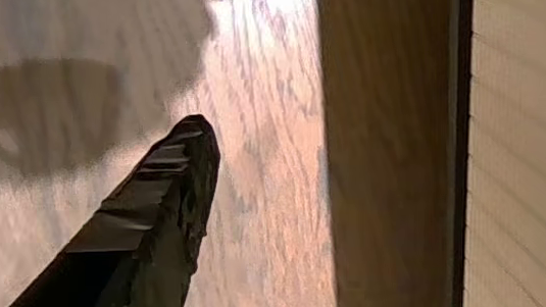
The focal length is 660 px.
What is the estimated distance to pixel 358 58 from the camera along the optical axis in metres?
0.43

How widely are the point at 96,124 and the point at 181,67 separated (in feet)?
0.20

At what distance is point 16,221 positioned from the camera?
43.5 centimetres

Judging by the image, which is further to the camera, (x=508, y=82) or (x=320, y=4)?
(x=320, y=4)

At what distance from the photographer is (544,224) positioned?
0.26 metres

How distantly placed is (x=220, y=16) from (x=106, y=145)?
104 millimetres

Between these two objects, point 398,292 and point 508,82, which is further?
point 398,292

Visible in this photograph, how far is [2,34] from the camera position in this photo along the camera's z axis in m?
0.39

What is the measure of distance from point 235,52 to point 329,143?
87 mm

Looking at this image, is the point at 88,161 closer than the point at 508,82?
No

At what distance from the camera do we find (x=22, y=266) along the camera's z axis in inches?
17.57

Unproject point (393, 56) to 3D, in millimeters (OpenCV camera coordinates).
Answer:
(80, -64, 433)

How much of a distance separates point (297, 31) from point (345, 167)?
10.1 cm

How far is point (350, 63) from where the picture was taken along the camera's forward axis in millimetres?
431

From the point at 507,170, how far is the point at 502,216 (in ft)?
0.08

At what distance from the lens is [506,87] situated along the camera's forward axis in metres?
0.28

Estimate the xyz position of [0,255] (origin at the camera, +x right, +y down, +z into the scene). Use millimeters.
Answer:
(-163, 64, 441)

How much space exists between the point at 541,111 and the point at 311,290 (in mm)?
283

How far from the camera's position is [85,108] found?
1.363ft

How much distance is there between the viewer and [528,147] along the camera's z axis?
265mm

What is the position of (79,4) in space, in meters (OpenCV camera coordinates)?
(-0.103, -0.081, 0.392)
